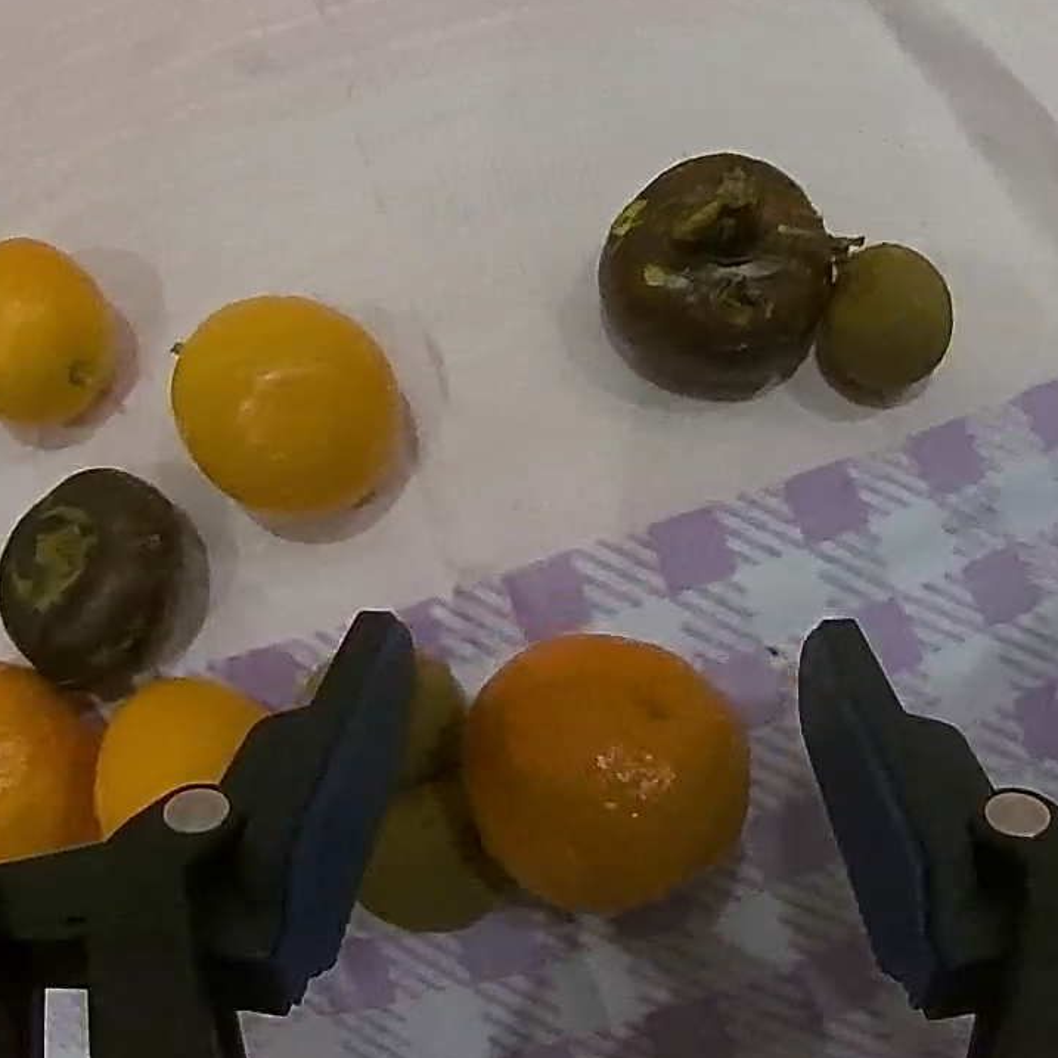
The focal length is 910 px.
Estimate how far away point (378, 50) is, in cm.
20.1
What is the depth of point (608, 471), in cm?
15.9
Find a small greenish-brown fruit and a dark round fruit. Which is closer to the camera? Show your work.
Small greenish-brown fruit: at (890, 303), depth: about 15.0 cm
Dark round fruit: at (86, 589), depth: about 12.8 cm
Depths: 12.8 < 15.0
Closer to the camera: dark round fruit
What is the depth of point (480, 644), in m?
0.147
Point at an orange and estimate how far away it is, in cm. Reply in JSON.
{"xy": [602, 756], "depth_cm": 10.4}
